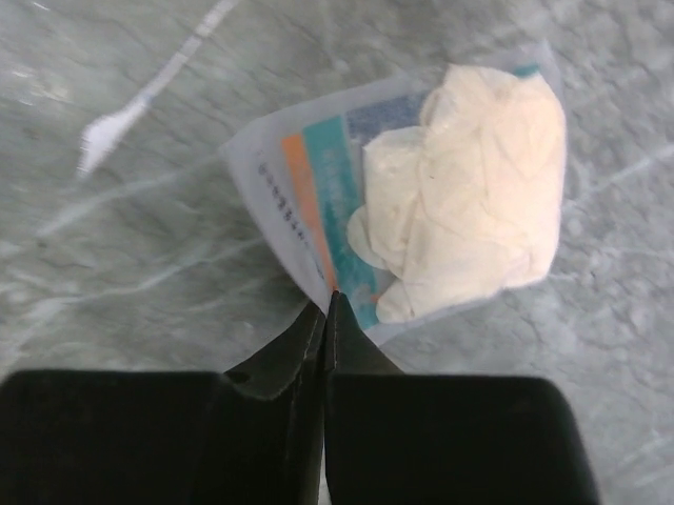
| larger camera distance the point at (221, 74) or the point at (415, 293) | the point at (415, 293) |
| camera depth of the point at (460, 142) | 13.4 cm |
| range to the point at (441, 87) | 13.1 cm |
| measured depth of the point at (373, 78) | 12.5 cm |
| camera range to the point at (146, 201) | 11.9 cm |
